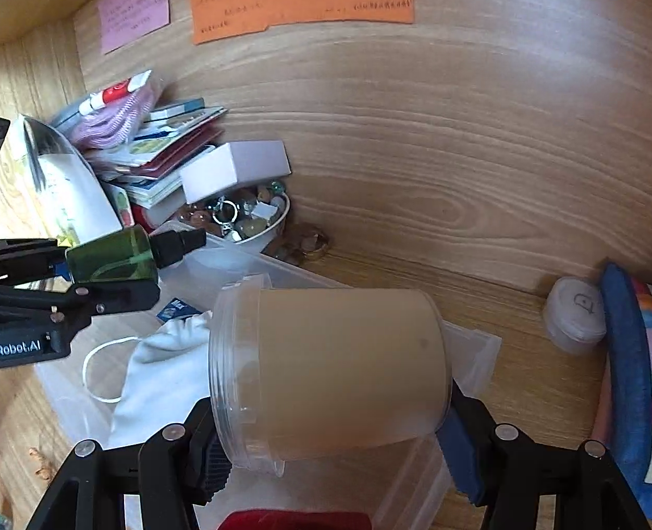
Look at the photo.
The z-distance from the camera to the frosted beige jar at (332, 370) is 8.0 centimeters.
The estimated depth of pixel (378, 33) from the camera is 18.2 centimeters.
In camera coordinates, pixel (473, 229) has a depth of 24.4 centimeters.
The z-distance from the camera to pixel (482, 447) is 6.6 centimeters.
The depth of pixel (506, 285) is 25.6 centimeters.
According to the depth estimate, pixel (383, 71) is 20.1 centimeters from the camera.
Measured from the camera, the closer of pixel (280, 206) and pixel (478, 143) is pixel (478, 143).
